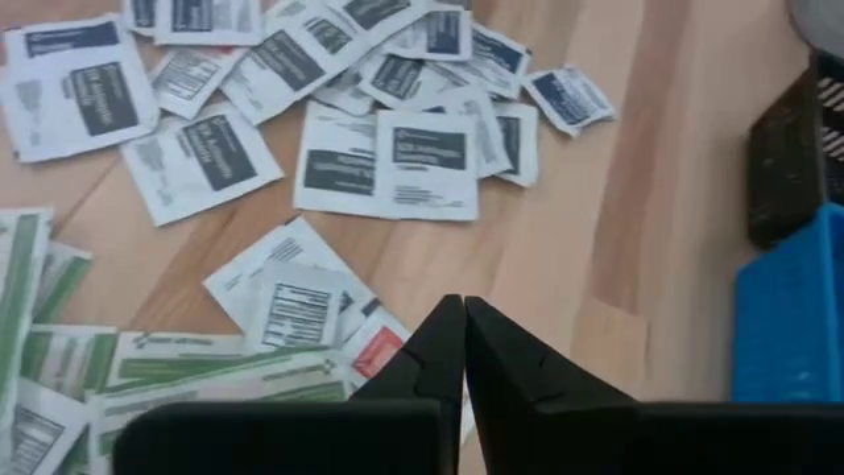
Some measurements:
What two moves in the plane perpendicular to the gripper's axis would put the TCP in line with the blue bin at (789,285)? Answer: 15.5 cm to the right / 3.2 cm down
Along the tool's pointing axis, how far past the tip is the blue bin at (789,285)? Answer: About 7.7 cm
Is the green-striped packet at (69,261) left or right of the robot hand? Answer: Left
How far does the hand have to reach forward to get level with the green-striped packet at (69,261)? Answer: About 5.7 cm
